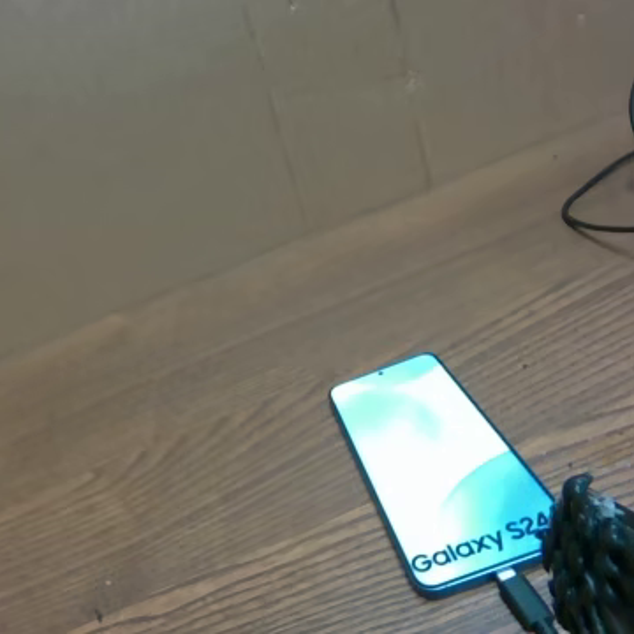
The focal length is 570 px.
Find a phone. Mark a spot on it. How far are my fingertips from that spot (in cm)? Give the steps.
Where the fingertips would meet: at (232, 520), depth ≈ 9.5 cm
Phone: at (465, 502), depth ≈ 27.5 cm
Ahead = object depth - fingertip depth = 27.5 - 9.5 = 18.0 cm
Right of the fingertips ≈ 11.1 cm
Down from the fingertips ≈ 5.6 cm
Straight-line distance = √(ahead² + right² + down²) = √(18.0² + 11.1² + 5.6²) = 21.9 cm
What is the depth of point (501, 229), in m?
0.505
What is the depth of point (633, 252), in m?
0.413
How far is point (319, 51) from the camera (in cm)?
56.5
